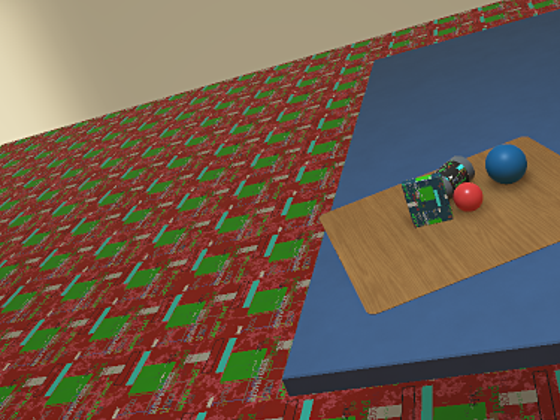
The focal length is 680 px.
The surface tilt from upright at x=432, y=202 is 0°.
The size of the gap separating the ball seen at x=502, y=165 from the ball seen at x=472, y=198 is 0.034 m.
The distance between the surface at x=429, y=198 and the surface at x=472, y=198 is 0.057 m.
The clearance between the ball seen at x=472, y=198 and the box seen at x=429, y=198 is 0.006 m.
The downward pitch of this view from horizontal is 24°.
